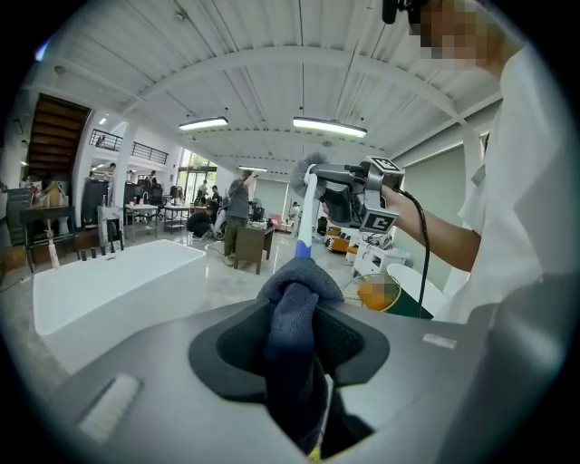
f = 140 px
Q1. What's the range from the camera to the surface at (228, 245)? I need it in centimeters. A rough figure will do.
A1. 227 cm.

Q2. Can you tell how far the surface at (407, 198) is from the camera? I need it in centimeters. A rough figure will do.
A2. 21 cm.

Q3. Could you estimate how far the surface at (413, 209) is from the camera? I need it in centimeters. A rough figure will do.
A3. 20 cm.

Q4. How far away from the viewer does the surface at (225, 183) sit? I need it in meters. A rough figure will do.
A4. 4.77 m.

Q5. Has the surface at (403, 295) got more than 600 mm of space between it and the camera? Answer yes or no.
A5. Yes.

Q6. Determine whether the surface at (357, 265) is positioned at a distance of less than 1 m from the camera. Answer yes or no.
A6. No.

